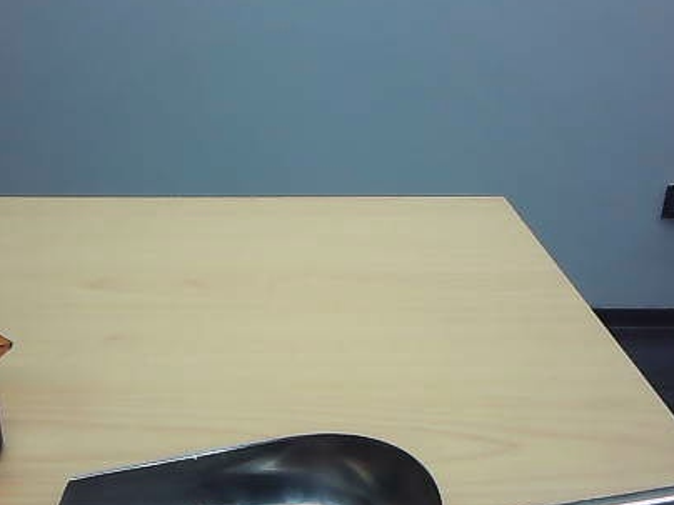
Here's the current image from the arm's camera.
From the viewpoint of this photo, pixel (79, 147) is 1.830 metres away.
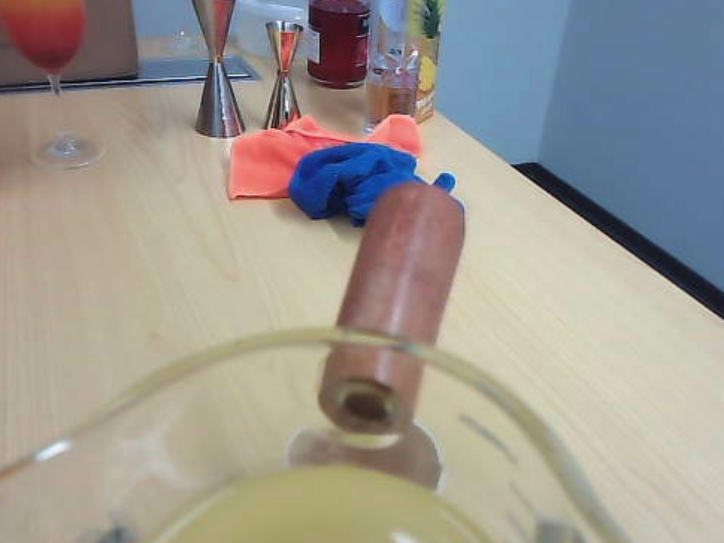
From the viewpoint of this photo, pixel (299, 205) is 0.683 metres away.
